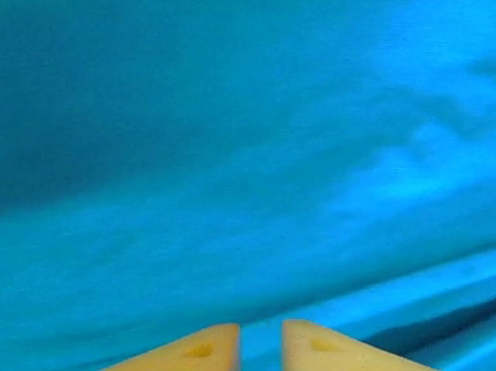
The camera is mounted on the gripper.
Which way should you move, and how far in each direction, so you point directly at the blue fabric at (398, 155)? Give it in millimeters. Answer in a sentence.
For a straight-on approach to the blue fabric, shift the end effector 44 mm to the right and 6 mm up.
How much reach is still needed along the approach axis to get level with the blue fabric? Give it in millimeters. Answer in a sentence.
The gripper's remaining advance to be level with the blue fabric is 74 mm.
